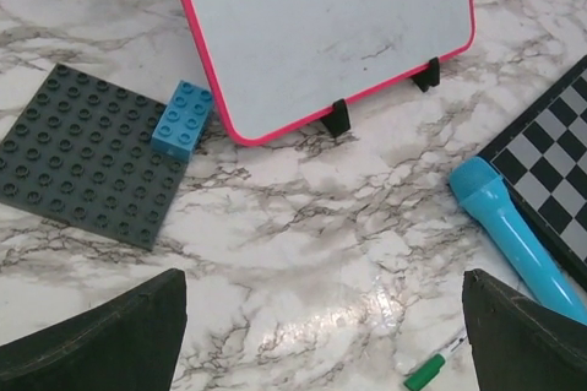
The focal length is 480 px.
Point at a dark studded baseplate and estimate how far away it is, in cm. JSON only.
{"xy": [74, 152], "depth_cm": 37.0}
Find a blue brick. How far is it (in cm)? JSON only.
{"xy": [184, 118], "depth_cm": 39.3}
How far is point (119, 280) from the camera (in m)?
0.352
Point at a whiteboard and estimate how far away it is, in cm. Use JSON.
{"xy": [342, 28], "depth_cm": 44.3}
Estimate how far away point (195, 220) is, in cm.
39.1
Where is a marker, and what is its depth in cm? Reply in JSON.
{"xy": [434, 368], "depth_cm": 40.5}
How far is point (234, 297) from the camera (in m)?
0.377
